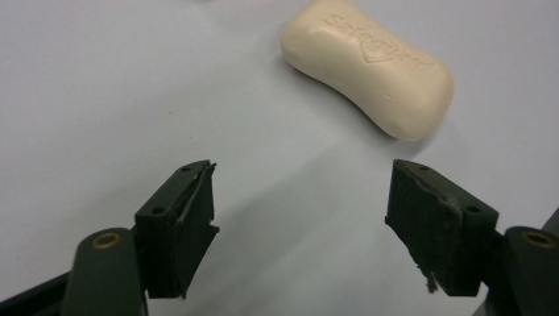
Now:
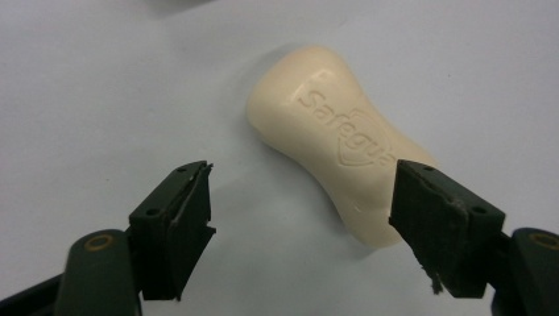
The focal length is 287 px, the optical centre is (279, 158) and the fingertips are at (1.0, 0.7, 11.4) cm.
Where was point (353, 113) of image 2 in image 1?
[368, 28]
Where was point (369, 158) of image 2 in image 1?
[389, 56]
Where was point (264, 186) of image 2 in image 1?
[303, 110]
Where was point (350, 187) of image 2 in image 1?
[378, 82]
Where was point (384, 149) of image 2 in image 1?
[398, 50]
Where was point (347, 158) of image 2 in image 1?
[370, 57]
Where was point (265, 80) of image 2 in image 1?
[296, 17]
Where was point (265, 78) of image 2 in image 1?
[293, 17]
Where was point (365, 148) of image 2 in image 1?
[383, 49]
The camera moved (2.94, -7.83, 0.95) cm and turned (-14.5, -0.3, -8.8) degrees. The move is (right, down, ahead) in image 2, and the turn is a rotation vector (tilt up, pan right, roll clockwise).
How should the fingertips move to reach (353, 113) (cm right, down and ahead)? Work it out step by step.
Same point in image 1: (368, 28)
Lens distortion: small
With the camera's turn undone = (368, 28) rotated by (14.5, 0.3, 8.8) degrees = (412, -54)
Parallax in y = -54 - 113 = -167 px
Pixels from centre = -54 - 158 = -212 px
Depth = (focal length * move down - pixels from centre * move ahead) / parallax = (287 * (-7.83) - (-212) * 0.95) / (-167) = (-2247.21 - (-201.4)) / (-167) = -2045.81 / (-167) = 12.3 cm
Right of the camera = (x - centre x) * depth / focal length = (353 - 279) * 12.3 / 287 = 3.2 cm
Down from the camera = (y - centre y) * depth / focal length = (113 - 158) * 12.3 / 287 = -1.9 cm
From the fingertips = (right, down, depth) - fingertips = (3.2, -1.9, 12.3) - (1.0, 0.7, 11.4) = (2.2, -2.6, 0.9) cm
Between the fingers? no
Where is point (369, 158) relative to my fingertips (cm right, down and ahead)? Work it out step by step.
Same point in image 1: (389, 56)
Lens distortion: small
With the camera's turn undone = (389, 56) rotated by (14.5, 0.3, 8.8) degrees = (427, -14)
Parallax in y = -14 - 158 = -172 px
Pixels from centre = -14 - 158 = -172 px
Depth = (focal length * move down - pixels from centre * move ahead) / parallax = (287 * (-7.83) - (-172) * 0.95) / (-172) = (-2247.21 - (-163.4)) / (-172) = -2083.81 / (-172) = 12.1 cm
Right of the camera = (x - centre x) * depth / focal length = (369 - 279) * 12.1 / 287 = 3.8 cm
Down from the camera = (y - centre y) * depth / focal length = (158 - 158) * 12.1 / 287 = 0.0 cm
From the fingertips = (right, down, depth) - fingertips = (3.8, 0.0, 12.1) - (1.0, 0.7, 11.4) = (2.8, -0.7, 0.7) cm
Between the fingers? maybe
